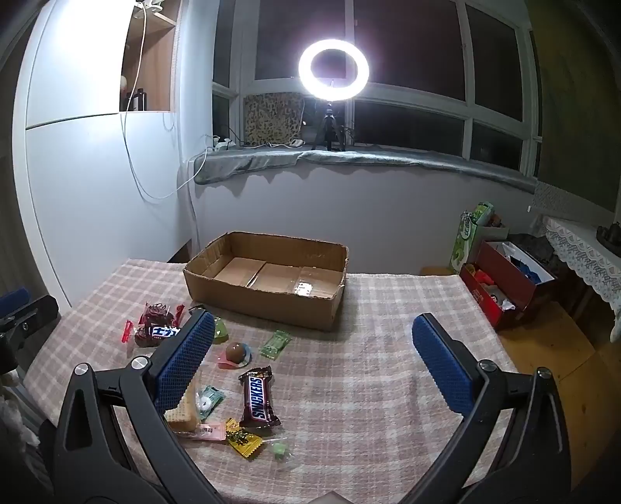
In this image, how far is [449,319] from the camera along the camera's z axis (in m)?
0.338

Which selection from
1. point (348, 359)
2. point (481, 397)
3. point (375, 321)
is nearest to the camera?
point (481, 397)

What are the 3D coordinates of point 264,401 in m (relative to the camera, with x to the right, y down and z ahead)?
(-0.049, 0.165, 0.211)

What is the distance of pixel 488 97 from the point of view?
1158 millimetres

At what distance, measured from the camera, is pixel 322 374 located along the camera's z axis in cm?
26.5

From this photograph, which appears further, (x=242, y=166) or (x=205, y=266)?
(x=242, y=166)

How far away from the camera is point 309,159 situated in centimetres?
76.5

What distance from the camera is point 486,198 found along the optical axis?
0.785 meters

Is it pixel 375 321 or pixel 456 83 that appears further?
pixel 456 83

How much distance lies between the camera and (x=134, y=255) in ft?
1.839

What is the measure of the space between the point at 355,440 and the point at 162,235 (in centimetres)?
79.7

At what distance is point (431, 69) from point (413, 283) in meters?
1.596

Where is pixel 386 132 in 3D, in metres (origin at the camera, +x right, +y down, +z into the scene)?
(0.485, -0.735, 1.379)

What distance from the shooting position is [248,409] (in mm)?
199

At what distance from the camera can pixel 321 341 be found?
31.6 centimetres

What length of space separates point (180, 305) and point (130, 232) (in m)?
0.363

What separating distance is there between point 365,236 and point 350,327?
58.3 centimetres

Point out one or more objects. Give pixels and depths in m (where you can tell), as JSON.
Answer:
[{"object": "checked cloth", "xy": [369, 368], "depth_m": 0.270}, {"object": "ring light", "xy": [333, 67]}, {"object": "red box", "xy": [505, 287], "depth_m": 0.609}, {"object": "green sweet", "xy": [276, 343], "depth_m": 0.307}, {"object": "yellow sachet", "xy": [243, 440], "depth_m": 0.173}, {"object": "brown ball sweet", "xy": [236, 352], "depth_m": 0.277}]
